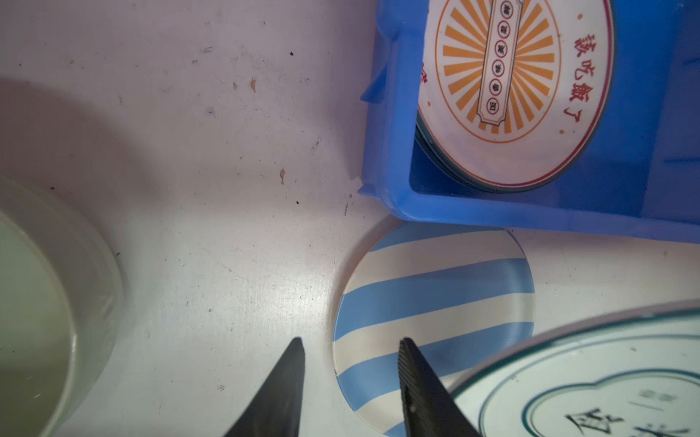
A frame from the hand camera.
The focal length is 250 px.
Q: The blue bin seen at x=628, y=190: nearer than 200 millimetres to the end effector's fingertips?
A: No
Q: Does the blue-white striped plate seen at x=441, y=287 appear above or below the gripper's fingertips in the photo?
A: Above
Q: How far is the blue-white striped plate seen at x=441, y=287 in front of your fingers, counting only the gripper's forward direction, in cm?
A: 11.2 centimetres
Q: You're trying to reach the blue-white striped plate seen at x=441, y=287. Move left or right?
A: Right
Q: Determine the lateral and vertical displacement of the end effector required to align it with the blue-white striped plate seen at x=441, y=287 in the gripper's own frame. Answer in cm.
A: Right by 8.5 centimetres / down by 7.0 centimetres
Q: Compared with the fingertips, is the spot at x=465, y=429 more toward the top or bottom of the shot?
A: Bottom
